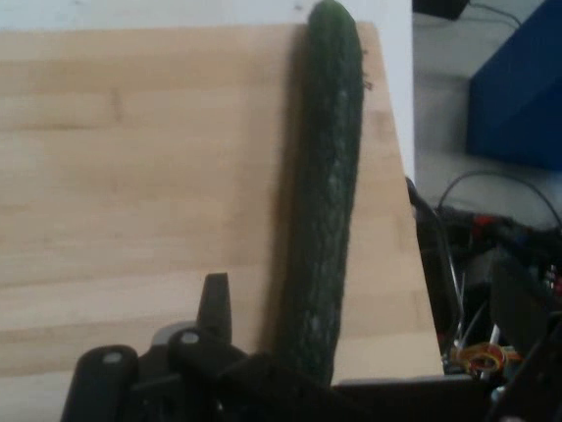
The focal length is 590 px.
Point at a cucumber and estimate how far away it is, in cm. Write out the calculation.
Position in the image: (332, 177)
Edge pixels: (294, 187), (354, 193)
Apparent span = sqrt((354 - 294)^2 + (193 - 187)^2) = 60 px
Actual span ≈ 3.5 cm
Distance from the camera = focal length * actual span / apparent span = 590 * 3.5 / 60 = 34.4 cm
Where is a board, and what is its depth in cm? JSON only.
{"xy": [110, 146], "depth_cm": 36.4}
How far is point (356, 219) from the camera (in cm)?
36.7
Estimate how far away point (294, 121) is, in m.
0.384
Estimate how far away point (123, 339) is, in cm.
33.1
